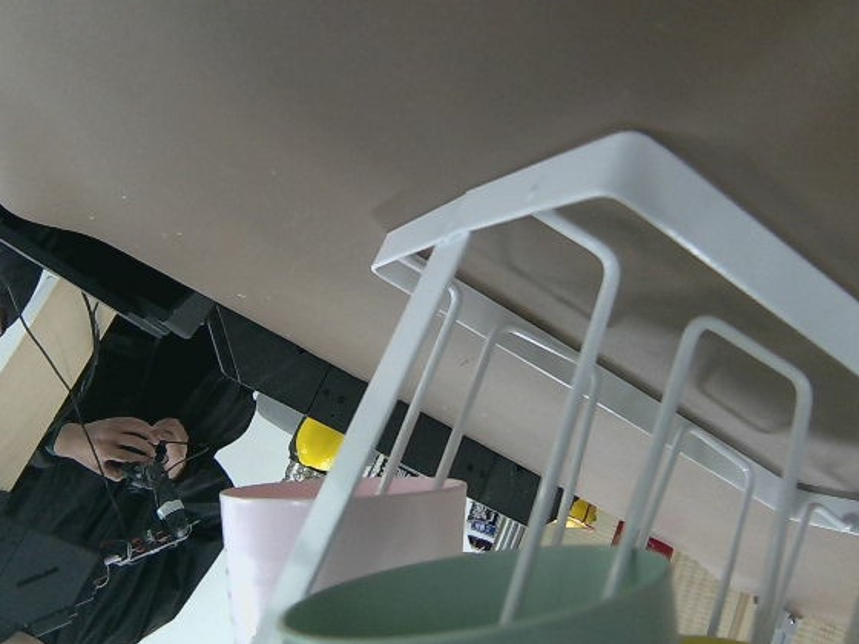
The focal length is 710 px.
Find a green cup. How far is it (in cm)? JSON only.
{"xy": [436, 603], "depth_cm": 18.5}
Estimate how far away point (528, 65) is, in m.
0.132
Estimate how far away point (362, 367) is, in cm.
53.7
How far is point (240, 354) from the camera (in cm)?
57.1
